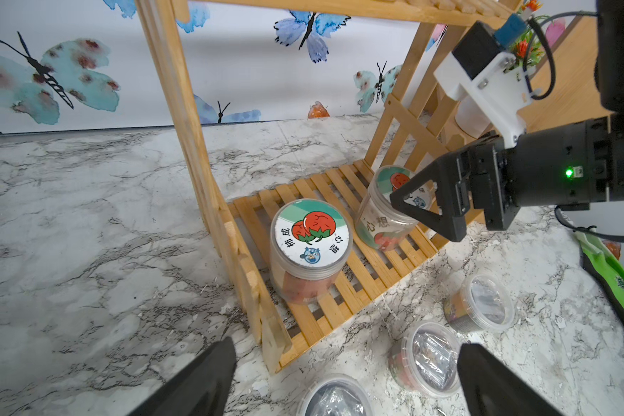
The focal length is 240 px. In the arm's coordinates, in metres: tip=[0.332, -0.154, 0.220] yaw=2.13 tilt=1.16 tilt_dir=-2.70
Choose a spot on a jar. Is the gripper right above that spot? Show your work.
Jar: at (310, 229)
Spot straight below the gripper: (293, 397)
Error right in the image ≈ -0.011 m, ignoring height (the point only appears right of the landing spot because of the viewpoint)
Error up in the image ≈ 0.121 m
Image right, in the arm's axes = (cos(yaw), sin(yaw)) = (cos(2.13), sin(2.13)) = (-0.531, 0.848)
Image up, in the arm's axes = (-sin(yaw), cos(yaw)) = (-0.848, -0.531)
Move = error right × image right + error up × image up = -0.011 × (-0.531, 0.848) + 0.121 × (-0.848, -0.531) = (-0.097, -0.074) m
New position = tip + move = (0.332, -0.154) + (-0.097, -0.074) = (0.235, -0.228) m
Length of the move = √((-0.097)² + (-0.074)²) = 0.122 m
Lined up (within 0.02 m)? 0.122 ≥ 0.02, so no
